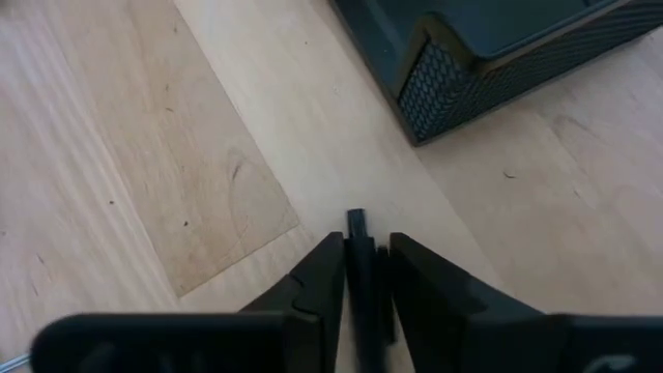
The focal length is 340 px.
What's the depth to the small black clip seen at (x=358, y=240)?
A. 9 inches
B. 2 inches
C. 4 inches
-> C.
Find the distance between pixel (x=215, y=266) and the camera.
A. 8 inches
B. 4 inches
-> B.
From the camera's point of view, which is nearer: pixel (x=184, y=333) or pixel (x=41, y=266)?
A. pixel (x=41, y=266)
B. pixel (x=184, y=333)
-> B.
